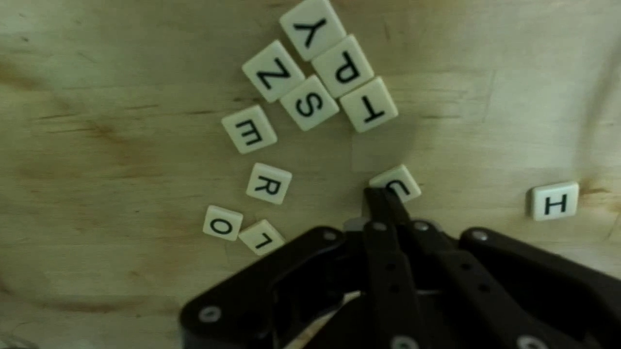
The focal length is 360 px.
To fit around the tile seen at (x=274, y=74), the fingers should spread 19 mm.
